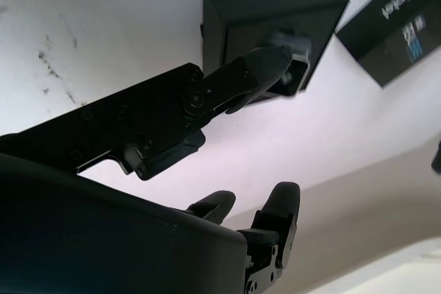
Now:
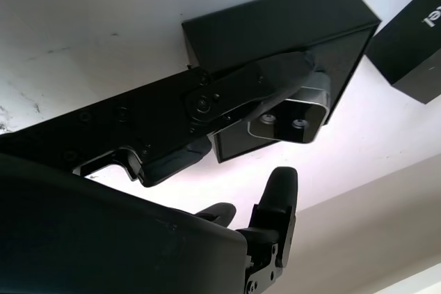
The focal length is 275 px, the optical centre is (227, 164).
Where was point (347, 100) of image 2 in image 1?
[321, 80]
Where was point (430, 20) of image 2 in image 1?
[387, 13]
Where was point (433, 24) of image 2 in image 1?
[388, 17]
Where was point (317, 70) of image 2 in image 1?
[301, 33]
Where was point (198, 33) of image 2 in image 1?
out of view
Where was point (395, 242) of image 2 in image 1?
[358, 236]
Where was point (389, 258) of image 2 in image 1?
[352, 251]
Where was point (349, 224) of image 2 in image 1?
[318, 218]
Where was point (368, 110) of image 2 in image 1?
[338, 94]
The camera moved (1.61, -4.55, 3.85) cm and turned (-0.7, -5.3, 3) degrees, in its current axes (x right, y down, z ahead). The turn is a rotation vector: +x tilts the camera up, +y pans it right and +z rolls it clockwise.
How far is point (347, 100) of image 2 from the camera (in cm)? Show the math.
Match in image 1: (321, 80)
Lens distortion: small
With the camera's turn undone = (321, 80) rotated by (0.7, 5.3, -3) degrees = (346, 67)
Shift in y = 67 - 100 = -33 px
Pixels from centre = 67 - 164 = -97 px
Depth = (focal length * move down - pixels from centre * move ahead) / shift = (275 * (-4.55) - (-97) * 3.85) / (-33) = (-1251.25 - (-373.45)) / (-33) = -877.8 / (-33) = 26.6 cm
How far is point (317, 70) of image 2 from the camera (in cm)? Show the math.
Match in image 1: (301, 33)
Lens distortion: small
With the camera's turn undone = (301, 33) rotated by (0.7, 5.3, -3) degrees = (322, 20)
Shift in y = 20 - 70 = -50 px
Pixels from centre = 20 - 164 = -144 px
Depth = (focal length * move down - pixels from centre * move ahead) / shift = (275 * (-4.55) - (-144) * 3.85) / (-50) = (-1251.25 - (-554.4)) / (-50) = -696.85 / (-50) = 13.9 cm
